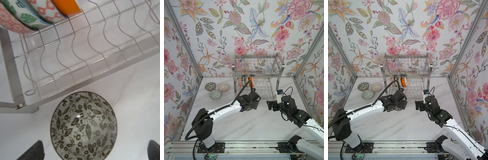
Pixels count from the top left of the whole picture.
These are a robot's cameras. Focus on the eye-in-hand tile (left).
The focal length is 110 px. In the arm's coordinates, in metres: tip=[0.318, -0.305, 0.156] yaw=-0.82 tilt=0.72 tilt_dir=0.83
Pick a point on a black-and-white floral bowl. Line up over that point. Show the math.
Black-and-white floral bowl: at (83, 129)
Going straight down, the gripper lands at: (99, 129)
Error right in the picture: about -0.035 m
Error up in the picture: about 0.000 m
Picture right, in the arm's axes = (cos(yaw), sin(yaw)) = (cos(-0.82), sin(-0.82)) = (0.682, -0.731)
Picture up, in the arm's axes = (-sin(yaw), cos(yaw)) = (0.731, 0.682)
Move = error right * picture right + error up * picture up = -0.035 * (0.682, -0.731) + 0.000 * (0.731, 0.682) = (-0.024, 0.026) m
Target = tip + move = (0.318, -0.305) + (-0.024, 0.026) = (0.294, -0.279) m
Distance to move = sqrt((-0.024)^2 + 0.026^2) = 0.035 m
Lined up before moving (within 0.02 m)? 0.035 >= 0.02, so no
